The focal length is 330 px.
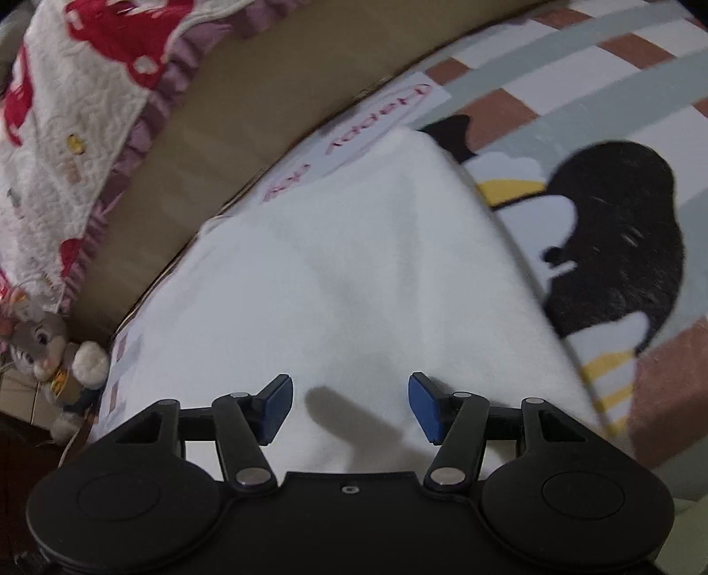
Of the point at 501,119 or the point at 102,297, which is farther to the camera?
the point at 102,297

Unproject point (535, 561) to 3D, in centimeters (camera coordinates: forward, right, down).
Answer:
(3.3, 2.8, 3.9)

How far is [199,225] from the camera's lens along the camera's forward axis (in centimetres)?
55.9

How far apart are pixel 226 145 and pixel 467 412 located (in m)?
0.497

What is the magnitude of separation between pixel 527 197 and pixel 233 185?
45.8 centimetres

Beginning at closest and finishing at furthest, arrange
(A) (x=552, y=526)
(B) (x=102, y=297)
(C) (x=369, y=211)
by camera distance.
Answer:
(A) (x=552, y=526) → (C) (x=369, y=211) → (B) (x=102, y=297)

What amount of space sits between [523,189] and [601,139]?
80mm

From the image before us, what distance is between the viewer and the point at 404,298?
16.6 centimetres

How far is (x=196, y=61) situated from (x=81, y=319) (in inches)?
32.14

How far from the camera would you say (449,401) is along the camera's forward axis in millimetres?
101

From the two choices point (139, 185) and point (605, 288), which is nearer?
point (605, 288)

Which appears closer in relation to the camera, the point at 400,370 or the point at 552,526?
the point at 552,526

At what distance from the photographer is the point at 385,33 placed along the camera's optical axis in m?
0.319

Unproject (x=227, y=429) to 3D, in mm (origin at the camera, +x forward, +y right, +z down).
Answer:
(76, -31, 31)

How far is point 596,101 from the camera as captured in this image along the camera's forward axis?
0.168 metres

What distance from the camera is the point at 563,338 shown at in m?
0.144

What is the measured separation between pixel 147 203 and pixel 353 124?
390 mm

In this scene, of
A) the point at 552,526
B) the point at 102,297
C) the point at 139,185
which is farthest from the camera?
the point at 102,297

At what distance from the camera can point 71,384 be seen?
0.614 meters

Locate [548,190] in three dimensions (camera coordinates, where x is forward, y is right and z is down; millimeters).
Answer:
(177, 130, -76)

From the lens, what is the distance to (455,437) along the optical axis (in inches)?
2.86

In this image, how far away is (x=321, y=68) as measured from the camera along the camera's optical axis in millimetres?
357

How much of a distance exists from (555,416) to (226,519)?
86 mm
